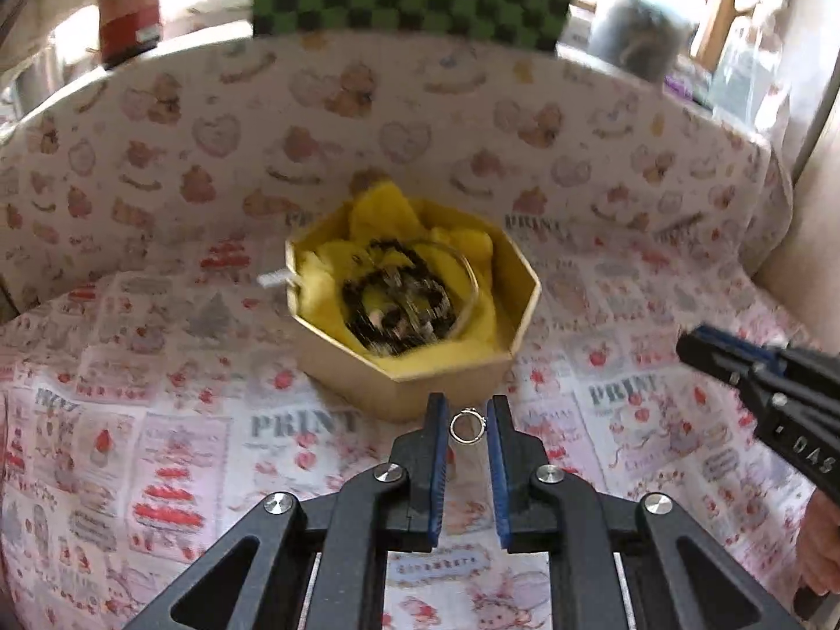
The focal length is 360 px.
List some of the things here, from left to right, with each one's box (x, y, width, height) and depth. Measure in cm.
gold octagonal box: [285, 199, 256, 223], 19.6 cm
yellow cloth: [298, 181, 203, 196], 19.2 cm
black beaded bracelet: [342, 240, 136, 116], 17.9 cm

